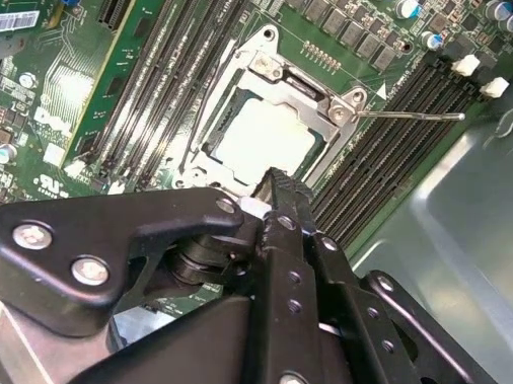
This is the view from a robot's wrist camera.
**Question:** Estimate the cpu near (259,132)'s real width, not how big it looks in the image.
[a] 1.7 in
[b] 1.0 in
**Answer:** a

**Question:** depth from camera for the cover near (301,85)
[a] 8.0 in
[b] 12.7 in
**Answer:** a

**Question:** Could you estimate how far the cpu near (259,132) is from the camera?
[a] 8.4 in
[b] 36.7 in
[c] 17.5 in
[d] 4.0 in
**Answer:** a

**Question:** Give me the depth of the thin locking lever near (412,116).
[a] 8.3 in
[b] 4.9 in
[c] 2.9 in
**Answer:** a

